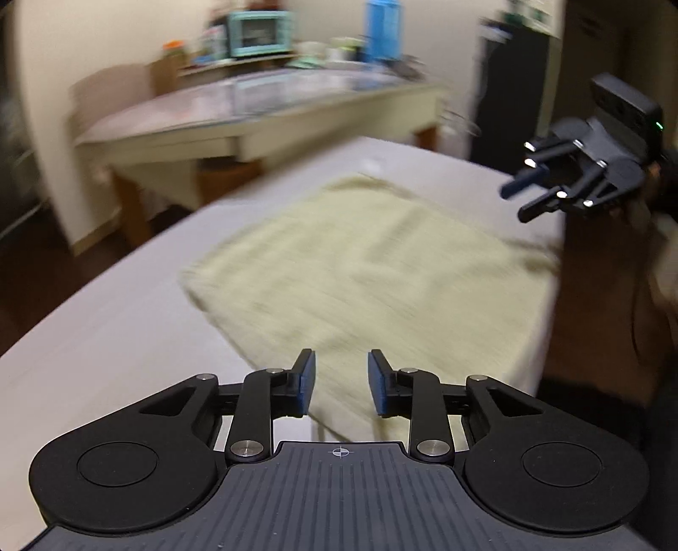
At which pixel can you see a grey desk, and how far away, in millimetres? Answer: x=106, y=322, 229 millimeters
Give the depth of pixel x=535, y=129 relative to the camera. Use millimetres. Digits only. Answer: 943
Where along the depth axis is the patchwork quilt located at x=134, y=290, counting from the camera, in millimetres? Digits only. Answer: Not in frame.
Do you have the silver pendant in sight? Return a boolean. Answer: False
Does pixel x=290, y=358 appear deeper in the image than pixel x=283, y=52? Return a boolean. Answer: False
